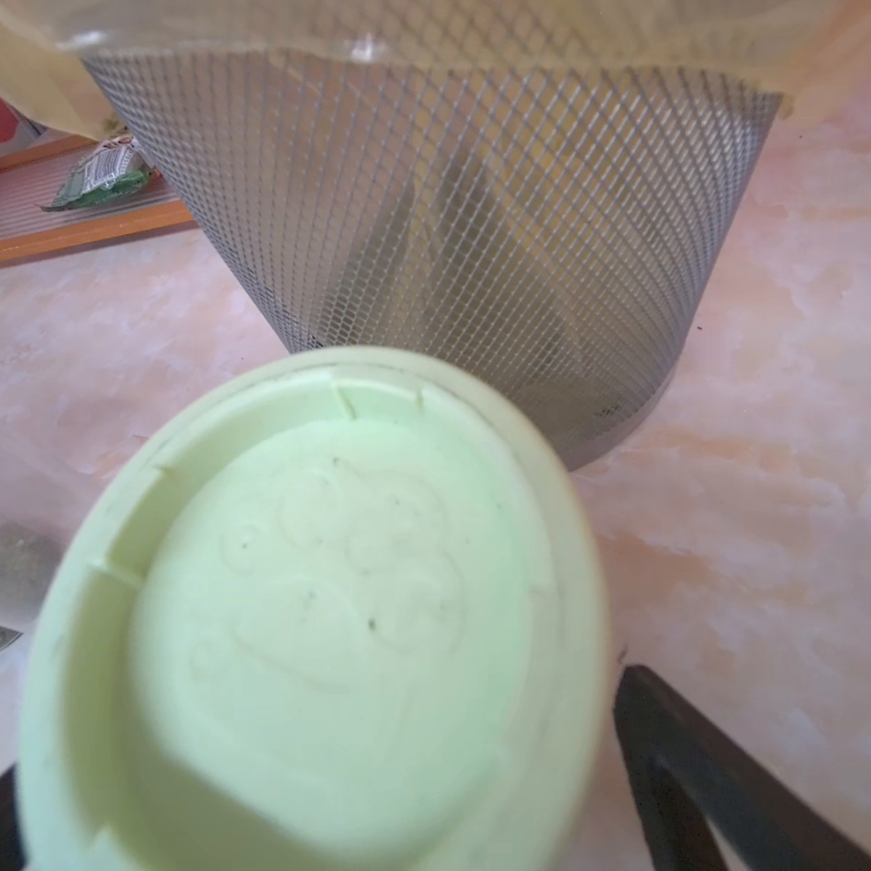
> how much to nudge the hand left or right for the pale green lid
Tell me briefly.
0.3 inches left to line up with the pale green lid.
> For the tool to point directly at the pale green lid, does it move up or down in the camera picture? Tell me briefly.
Up.
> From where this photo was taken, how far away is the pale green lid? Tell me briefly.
Estimated at 2.6 inches.
